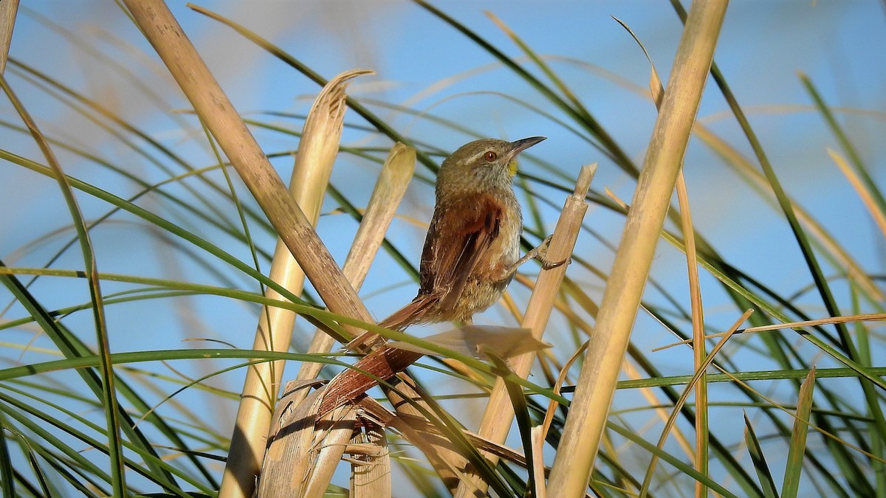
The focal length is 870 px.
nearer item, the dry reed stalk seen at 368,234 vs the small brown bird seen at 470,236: the dry reed stalk
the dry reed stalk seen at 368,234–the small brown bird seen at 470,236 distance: 3.0 in
